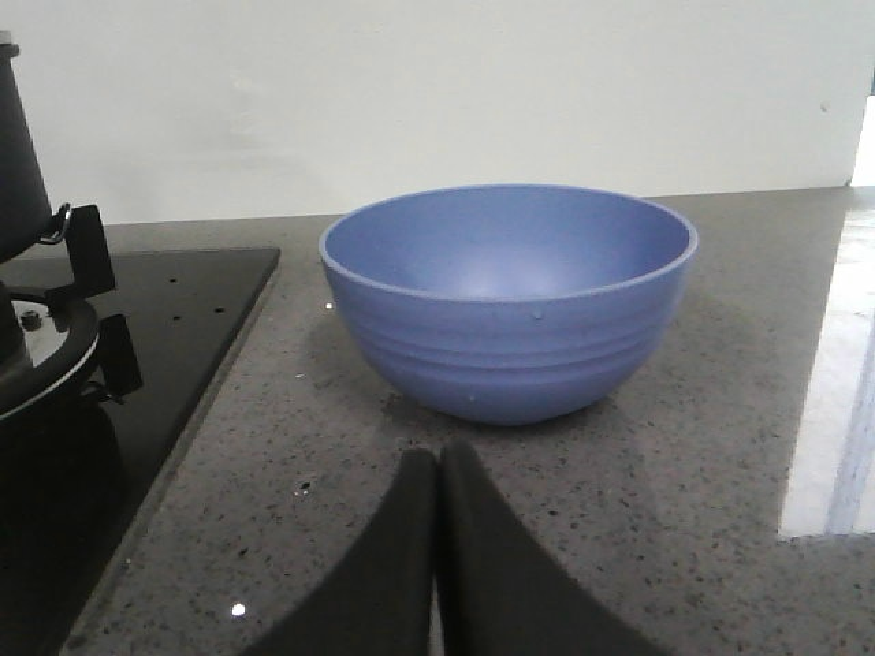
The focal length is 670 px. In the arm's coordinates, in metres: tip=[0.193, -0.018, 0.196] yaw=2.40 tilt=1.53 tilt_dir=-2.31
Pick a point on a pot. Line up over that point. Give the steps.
Pot: at (14, 152)
Spot straight below the gripper: below the picture
Gap right in the picture ~ -0.180 m
Gap up in the picture ~ 0.204 m
Picture right, in the arm's axes = (cos(yaw), sin(yaw)) = (cos(2.40), sin(2.40)) = (-0.737, 0.675)
Picture up, in the arm's axes = (-sin(yaw), cos(yaw)) = (-0.675, -0.737)
Move = gap right * picture right + gap up * picture up = -0.180 * (-0.737, 0.675) + 0.204 * (-0.675, -0.737) = (-0.005, -0.272) m
Goal = tip + move = (0.193, -0.018) + (-0.005, -0.272) = (0.188, -0.290) m
Length of the move = sqrt((-0.005)**2 + (-0.272)**2) = 0.272 m
Already lined up (within 0.02 m)? 0.272 >= 0.02, so no
